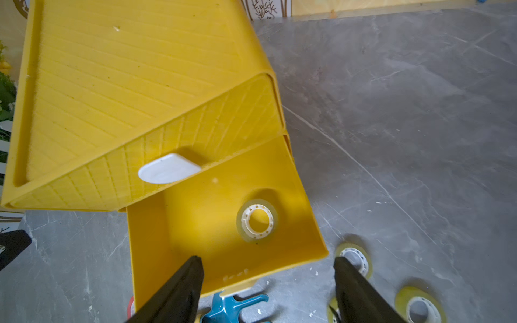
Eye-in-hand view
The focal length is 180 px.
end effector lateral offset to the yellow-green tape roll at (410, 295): Right by 17.9 cm
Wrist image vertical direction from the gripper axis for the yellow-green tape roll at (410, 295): Down
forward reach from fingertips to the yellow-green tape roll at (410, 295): 7.1 cm
